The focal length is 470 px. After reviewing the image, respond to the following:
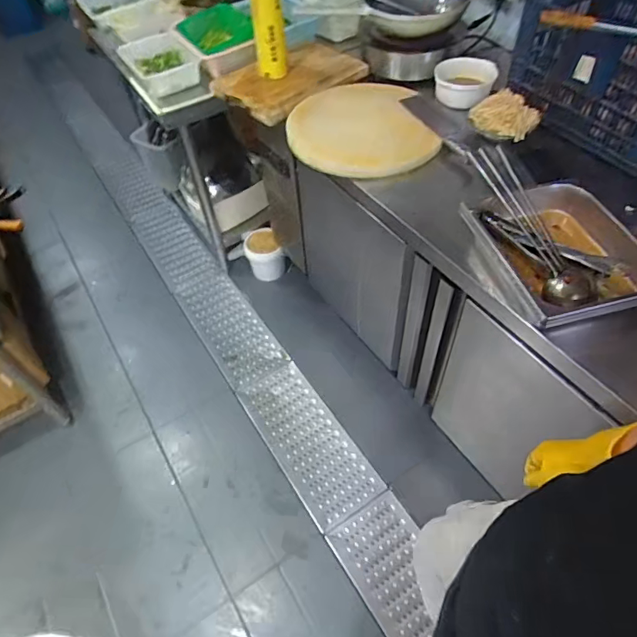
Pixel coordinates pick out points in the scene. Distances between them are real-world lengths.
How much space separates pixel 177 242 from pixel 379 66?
1.195 m

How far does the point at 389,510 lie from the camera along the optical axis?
1.374m

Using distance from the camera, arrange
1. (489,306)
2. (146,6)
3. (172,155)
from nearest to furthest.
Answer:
(489,306)
(146,6)
(172,155)

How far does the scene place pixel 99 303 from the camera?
2.039 metres

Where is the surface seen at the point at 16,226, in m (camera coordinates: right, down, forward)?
(-1.114, -0.340, 1.742)

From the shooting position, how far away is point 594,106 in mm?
1037

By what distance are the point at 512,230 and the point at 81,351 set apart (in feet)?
5.353

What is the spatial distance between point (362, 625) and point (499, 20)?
169.4 centimetres

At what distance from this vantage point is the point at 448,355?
3.782 ft

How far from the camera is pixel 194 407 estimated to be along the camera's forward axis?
5.395ft

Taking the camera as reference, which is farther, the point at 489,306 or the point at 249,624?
the point at 249,624

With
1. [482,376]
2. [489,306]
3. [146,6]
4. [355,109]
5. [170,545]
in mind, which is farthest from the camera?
[146,6]

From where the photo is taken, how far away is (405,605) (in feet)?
4.023

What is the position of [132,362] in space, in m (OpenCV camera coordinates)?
(-0.707, 0.166, 1.792)

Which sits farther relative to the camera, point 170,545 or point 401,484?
point 401,484

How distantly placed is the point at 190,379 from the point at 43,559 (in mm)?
674

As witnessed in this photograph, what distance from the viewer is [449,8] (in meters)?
1.233

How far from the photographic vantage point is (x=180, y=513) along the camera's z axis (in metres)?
1.397

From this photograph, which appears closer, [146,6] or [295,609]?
[295,609]

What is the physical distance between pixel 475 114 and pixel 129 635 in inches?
62.47

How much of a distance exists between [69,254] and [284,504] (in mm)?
1516

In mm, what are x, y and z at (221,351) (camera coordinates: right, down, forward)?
(-361, 123, 1749)

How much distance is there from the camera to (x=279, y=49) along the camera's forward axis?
132.8 cm
